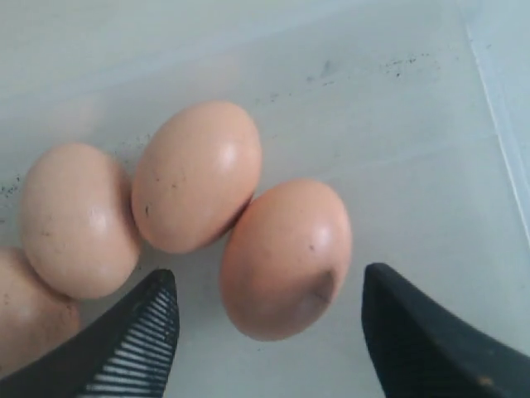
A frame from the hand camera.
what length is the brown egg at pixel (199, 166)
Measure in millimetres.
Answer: About 56 mm
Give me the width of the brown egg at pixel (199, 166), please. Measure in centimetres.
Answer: About 3.8 cm
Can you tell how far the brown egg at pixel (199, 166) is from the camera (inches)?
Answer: About 5.0 in
